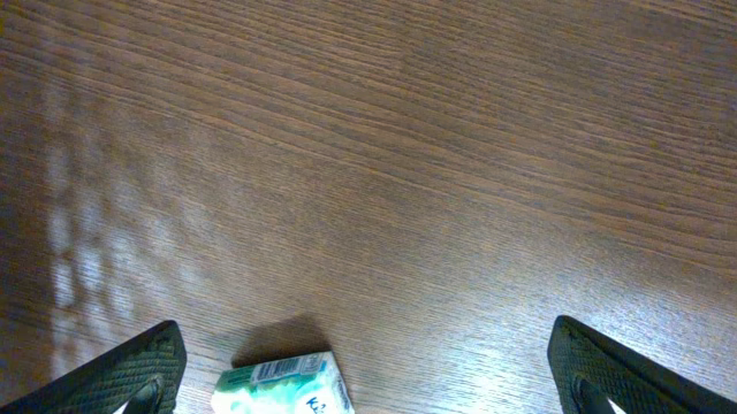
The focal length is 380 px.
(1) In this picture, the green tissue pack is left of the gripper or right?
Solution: The green tissue pack? left.
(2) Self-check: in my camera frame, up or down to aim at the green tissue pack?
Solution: Go down to aim at the green tissue pack.
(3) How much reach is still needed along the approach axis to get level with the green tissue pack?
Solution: 2.9 inches forward.
